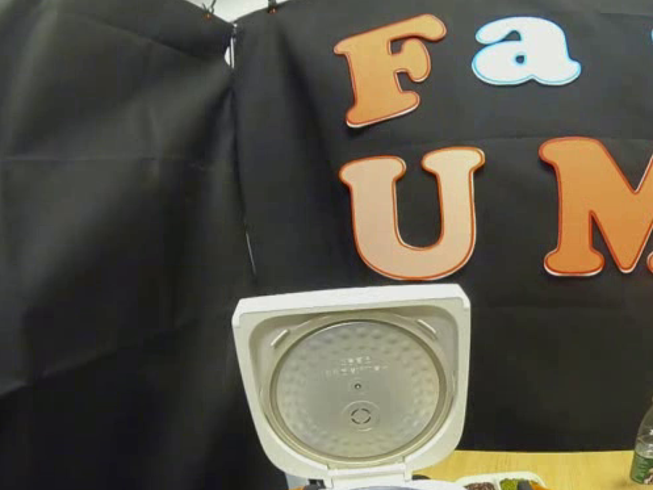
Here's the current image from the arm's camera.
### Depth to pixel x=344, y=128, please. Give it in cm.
98.1 centimeters

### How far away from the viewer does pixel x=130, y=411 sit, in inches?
27.2 inches

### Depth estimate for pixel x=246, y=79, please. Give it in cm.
112.7 centimeters

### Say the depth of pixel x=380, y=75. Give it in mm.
938 millimeters

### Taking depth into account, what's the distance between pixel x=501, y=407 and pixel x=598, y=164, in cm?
61.3 centimeters

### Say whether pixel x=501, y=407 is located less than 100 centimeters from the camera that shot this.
Yes

